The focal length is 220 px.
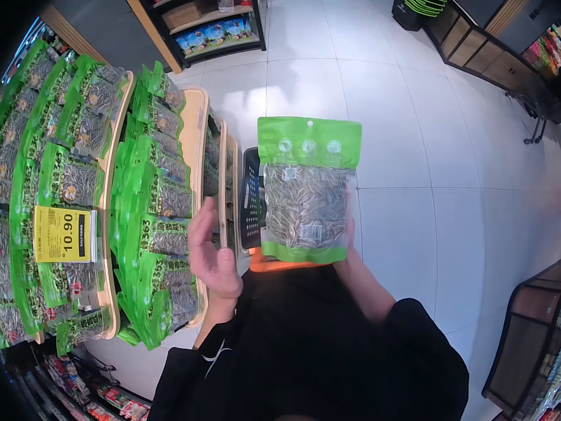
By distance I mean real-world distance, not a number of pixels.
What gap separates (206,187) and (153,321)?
64.5 cm

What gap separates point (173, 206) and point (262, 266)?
36.7 centimetres

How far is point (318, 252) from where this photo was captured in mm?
347

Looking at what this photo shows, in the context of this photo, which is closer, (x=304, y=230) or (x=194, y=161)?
(x=304, y=230)

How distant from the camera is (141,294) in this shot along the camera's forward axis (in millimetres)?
520

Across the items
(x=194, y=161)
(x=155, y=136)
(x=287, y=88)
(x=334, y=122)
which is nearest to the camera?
(x=334, y=122)

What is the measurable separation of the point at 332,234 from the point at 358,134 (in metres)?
0.180

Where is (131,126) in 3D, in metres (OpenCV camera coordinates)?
(-0.552, -0.309, 0.611)

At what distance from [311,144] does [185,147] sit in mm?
655

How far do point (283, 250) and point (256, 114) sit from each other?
1.469 meters

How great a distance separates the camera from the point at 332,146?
0.350 metres

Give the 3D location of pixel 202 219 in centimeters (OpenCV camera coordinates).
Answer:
(-9.3, 1.0, 24.6)

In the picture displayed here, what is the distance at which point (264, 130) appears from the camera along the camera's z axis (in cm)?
35.7

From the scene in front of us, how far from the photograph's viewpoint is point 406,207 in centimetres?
139.1

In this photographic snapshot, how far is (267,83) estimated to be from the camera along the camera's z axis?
1.599 meters

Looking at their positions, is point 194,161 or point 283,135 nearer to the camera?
point 283,135

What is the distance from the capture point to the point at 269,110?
1547 mm

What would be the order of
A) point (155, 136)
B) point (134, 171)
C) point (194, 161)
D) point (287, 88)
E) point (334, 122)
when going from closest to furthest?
point (334, 122)
point (134, 171)
point (155, 136)
point (194, 161)
point (287, 88)

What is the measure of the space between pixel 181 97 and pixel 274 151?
2.466 ft

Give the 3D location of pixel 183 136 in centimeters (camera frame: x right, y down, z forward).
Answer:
(-42.2, -31.7, 82.7)

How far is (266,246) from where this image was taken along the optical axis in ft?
1.261

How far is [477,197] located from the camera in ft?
4.329
